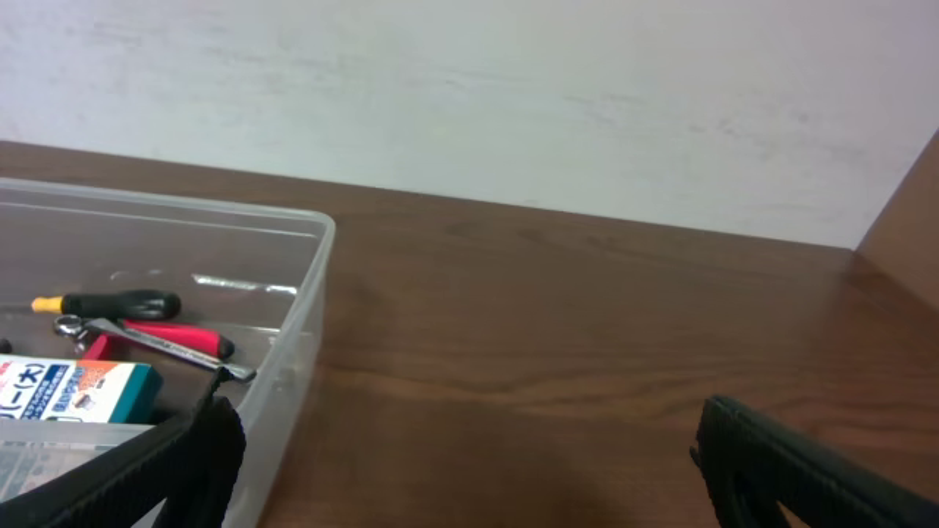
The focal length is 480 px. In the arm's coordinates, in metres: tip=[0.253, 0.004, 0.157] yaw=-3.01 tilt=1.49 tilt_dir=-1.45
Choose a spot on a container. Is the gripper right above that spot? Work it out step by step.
Container: pixel (236, 255)
Going straight down, the gripper lands: below the picture
Error right in the picture: about -0.150 m
Error up in the picture: about 0.222 m
Picture right, in the arm's axes = (cos(yaw), sin(yaw)) = (cos(-3.01), sin(-3.01)) = (-0.991, -0.131)
Picture up, in the arm's axes = (-sin(yaw), cos(yaw)) = (0.131, -0.991)
Move = error right * picture right + error up * picture up = -0.150 * (-0.991, -0.131) + 0.222 * (0.131, -0.991) = (0.178, -0.200) m
New position = tip + move = (0.253, 0.004) + (0.178, -0.200) = (0.431, -0.196) m
Distance to move = sqrt(0.178^2 + (-0.200)^2) = 0.268 m
Lined up (within 0.02 m)? 0.268 >= 0.02, so no
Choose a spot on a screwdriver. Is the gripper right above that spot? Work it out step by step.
Screwdriver: pixel (144, 305)
Going straight down, the gripper lands: below the picture
Error right in the picture: about -0.209 m
Error up in the picture: about 0.200 m
Picture right, in the arm's axes = (cos(yaw), sin(yaw)) = (cos(-3.01), sin(-3.01)) = (-0.991, -0.131)
Picture up, in the arm's axes = (-sin(yaw), cos(yaw)) = (0.131, -0.991)
Move = error right * picture right + error up * picture up = -0.209 * (-0.991, -0.131) + 0.200 * (0.131, -0.991) = (0.233, -0.171) m
New position = tip + move = (0.253, 0.004) + (0.233, -0.171) = (0.486, -0.167) m
Distance to move = sqrt(0.233^2 + (-0.171)^2) = 0.289 m
Lined up (within 0.02 m)? 0.289 >= 0.02, so no
